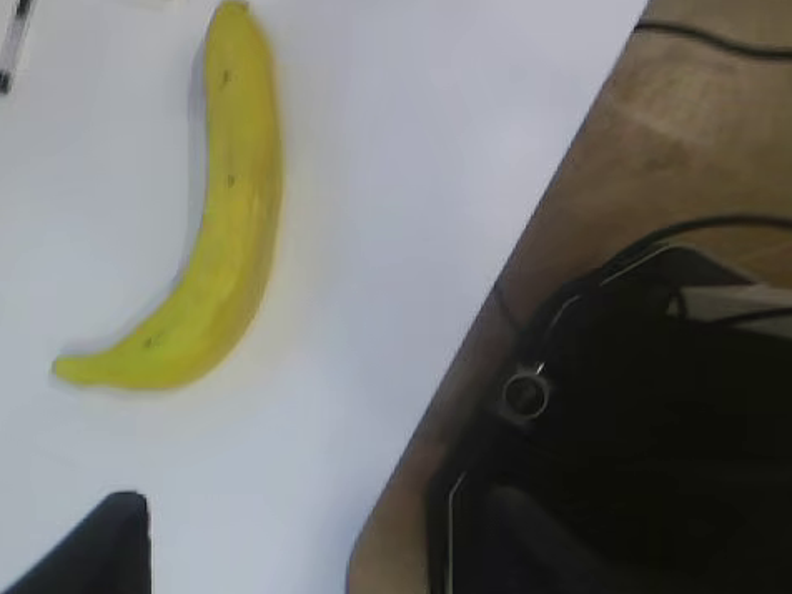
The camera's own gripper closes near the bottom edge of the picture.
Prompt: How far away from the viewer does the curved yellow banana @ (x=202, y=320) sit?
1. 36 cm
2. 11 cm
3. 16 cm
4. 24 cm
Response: 1. 36 cm

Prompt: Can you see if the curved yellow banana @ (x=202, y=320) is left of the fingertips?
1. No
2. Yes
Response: 2. Yes

